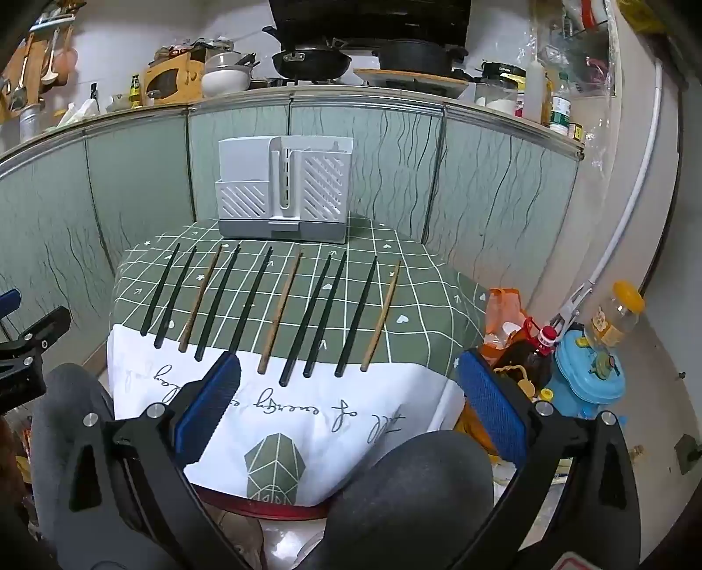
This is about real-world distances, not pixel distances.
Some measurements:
Q: How much is the distance from the spot at pixel (510, 259) to the spot at pixel (471, 491)?
A: 751 millimetres
Q: How much is the distance from the spot at pixel (548, 115) to the spot at pixel (479, 411)?
A: 915 millimetres
Q: How much is the distance from the spot at pixel (426, 462) to the spot at pixel (432, 343)?
A: 143 millimetres
Q: Camera-wise, the spot at pixel (510, 259) or the spot at pixel (320, 332), which is closer?
A: the spot at pixel (320, 332)
Q: Give the depth of the spot at pixel (471, 491) relative to the camera.
A: 150 millimetres
Q: distance from camera to the spot at pixel (479, 411)?
A: 87 millimetres
Q: Is the spot at pixel (426, 462) nearer the camera than the spot at pixel (548, 115), or is it the reverse?
A: the spot at pixel (426, 462)
